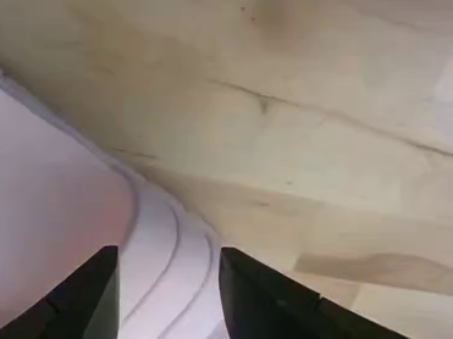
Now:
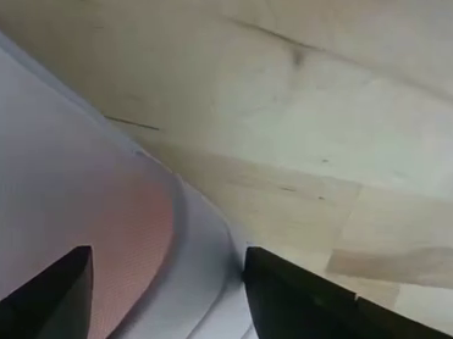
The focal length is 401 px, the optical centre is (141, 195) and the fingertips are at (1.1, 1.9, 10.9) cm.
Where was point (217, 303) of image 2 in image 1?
[198, 294]
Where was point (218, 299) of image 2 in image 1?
[199, 291]
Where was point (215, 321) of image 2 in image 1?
[195, 309]
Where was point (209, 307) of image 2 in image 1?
[192, 298]
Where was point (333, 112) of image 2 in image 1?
[295, 146]
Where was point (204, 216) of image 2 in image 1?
[187, 224]
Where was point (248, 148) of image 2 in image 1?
[226, 171]
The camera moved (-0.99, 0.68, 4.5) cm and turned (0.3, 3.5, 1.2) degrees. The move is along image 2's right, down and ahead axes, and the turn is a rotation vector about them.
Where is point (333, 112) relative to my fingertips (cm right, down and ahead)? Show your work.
Match in image 1: (295, 146)
Lens distortion: small
With the camera's turn undone = (295, 146) rotated by (-0.3, -3.5, -1.2) degrees = (266, 146)
Parallax in x = 266 − 333 = -67 px
Pixels from centre = 266 − 141 = 125 px
Depth = (focal length × move right − pixels from centre × move ahead) ÷ parallax = (401 × (-0.99) − 125 × 4.5) ÷ (-67) = (-396.99 − 562.5) ÷ (-67) = -959.49 ÷ (-67) = 14.3 cm
Right of the camera = (x − centre x) × depth ÷ focal length = (333 − 141) × 14.3 ÷ 401 = 6.8 cm
Down from the camera = (y − centre y) × depth ÷ focal length = (112 − 195) × 14.3 ÷ 401 = -3.0 cm
Offset = (right, down, depth) − fingertips = (6.8, -3.0, 14.3) − (1.1, 1.9, 10.9) = (5.7, -4.9, 3.4) cm
Between the fingers? no
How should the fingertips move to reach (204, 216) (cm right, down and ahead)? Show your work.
Match in image 1: (187, 224)
Lens distortion: small
With the camera's turn undone = (187, 224) rotated by (-0.3, -3.5, -1.2) degrees = (163, 225)
Parallax in x = 163 − 204 = -41 px
Pixels from centre = 163 − 141 = 22 px
Depth = (focal length × move right − pixels from centre × move ahead) ÷ parallax = (401 × (-0.99) − 22 × 4.5) ÷ (-41) = (-396.99 − 99) ÷ (-41) = -495.99 ÷ (-41) = 12.1 cm
Right of the camera = (x − centre x) × depth ÷ focal length = (204 − 141) × 12.1 ÷ 401 = 1.9 cm
Down from the camera = (y − centre y) × depth ÷ focal length = (216 − 195) × 12.1 ÷ 401 = 0.6 cm
Offset = (right, down, depth) − fingertips = (1.9, 0.6, 12.1) − (1.1, 1.9, 10.9) = (0.8, -1.3, 1.2) cm
Between the fingers? no
